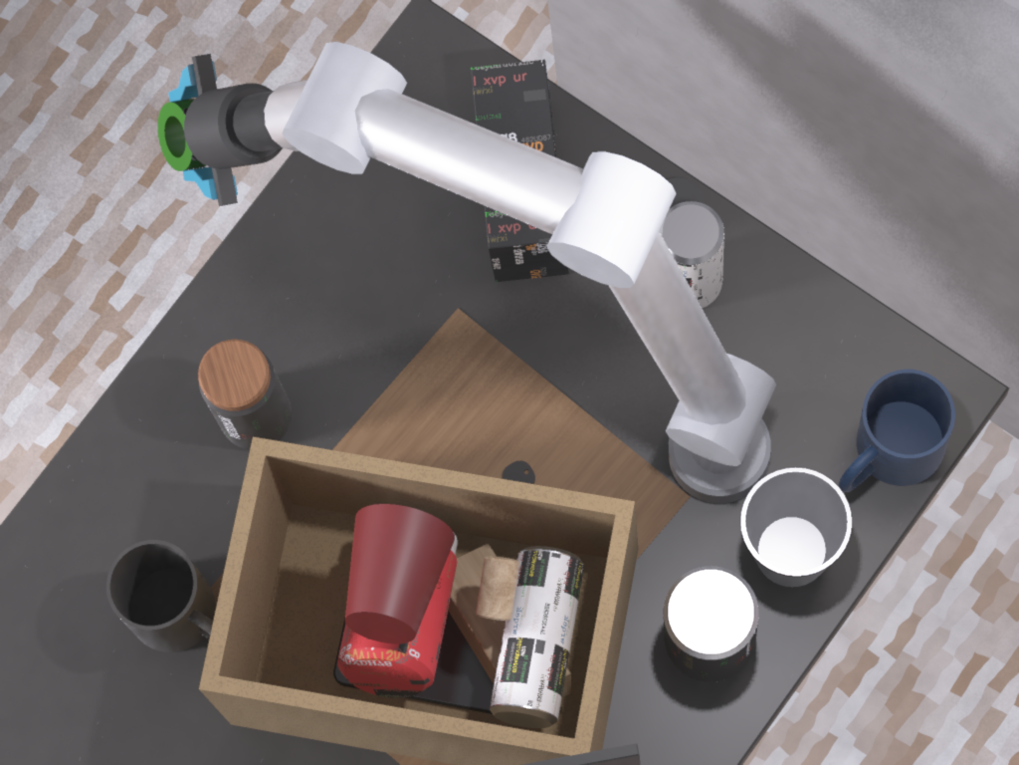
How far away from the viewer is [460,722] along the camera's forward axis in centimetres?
231.0

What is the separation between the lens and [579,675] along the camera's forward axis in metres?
2.483

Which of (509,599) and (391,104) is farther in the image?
(509,599)

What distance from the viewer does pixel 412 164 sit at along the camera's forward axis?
6.850ft

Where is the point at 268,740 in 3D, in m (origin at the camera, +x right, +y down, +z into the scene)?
(-0.195, 0.290, 2.487)

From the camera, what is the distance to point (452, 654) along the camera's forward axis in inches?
97.83

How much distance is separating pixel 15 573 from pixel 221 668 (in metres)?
0.282

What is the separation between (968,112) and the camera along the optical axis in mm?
2581

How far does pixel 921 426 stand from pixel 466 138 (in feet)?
2.019

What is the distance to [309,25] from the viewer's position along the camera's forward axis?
3.477 metres

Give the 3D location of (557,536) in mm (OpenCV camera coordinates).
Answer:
(39, 123, 2461)

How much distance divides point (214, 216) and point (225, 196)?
1.143m

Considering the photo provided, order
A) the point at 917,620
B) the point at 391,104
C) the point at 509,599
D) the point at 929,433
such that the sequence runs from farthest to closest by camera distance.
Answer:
the point at 917,620
the point at 929,433
the point at 509,599
the point at 391,104

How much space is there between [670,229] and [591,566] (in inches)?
11.23

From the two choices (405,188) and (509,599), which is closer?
(509,599)

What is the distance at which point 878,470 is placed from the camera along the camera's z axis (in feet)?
8.172

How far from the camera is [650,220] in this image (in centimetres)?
202.9
